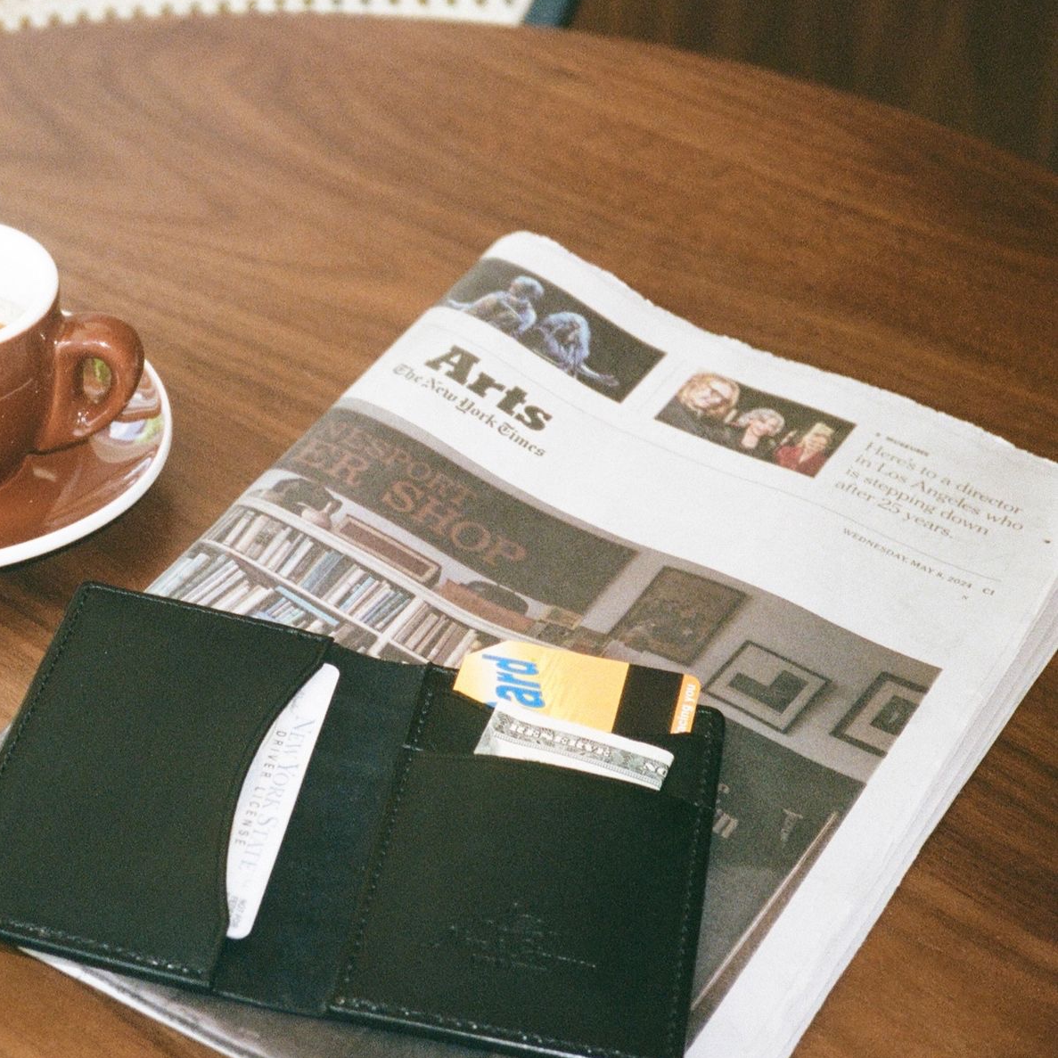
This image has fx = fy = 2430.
| distance between the point at [1045, 612] and the black leather bifold wallet @ [356, 845] (mm) | 183 |
| the black leather bifold wallet @ [356, 845] distance to camera (mm) | 531 |
| the point at [1052, 720] z-depth (mm) | 569 |
